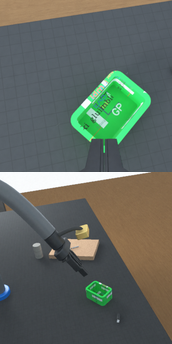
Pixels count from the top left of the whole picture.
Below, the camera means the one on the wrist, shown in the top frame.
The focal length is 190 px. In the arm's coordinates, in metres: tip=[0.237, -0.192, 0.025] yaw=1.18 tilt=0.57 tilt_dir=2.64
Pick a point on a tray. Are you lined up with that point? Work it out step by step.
Tray: at (111, 109)
Where the gripper would land: (100, 146)
Gap right in the image ≈ 0.018 m
Gap up in the image ≈ 0.052 m
Image right, in the arm's axes = (cos(yaw), sin(yaw)) = (cos(1.18), sin(1.18)) = (0.381, 0.925)
Image up, in the arm's axes = (-sin(yaw), cos(yaw)) = (-0.925, 0.381)
Move = gap right × image right + gap up × image up = 0.018 × (0.381, 0.925) + 0.052 × (-0.925, 0.381) = (-0.041, 0.036) m
Goal = tip + move = (0.237, -0.192) + (-0.041, 0.036) = (0.196, -0.156) m
Length of the move = √((-0.041)² + 0.036²) = 0.055 m
Lined up (within 0.02 m)? 0.055 ≥ 0.02, so no
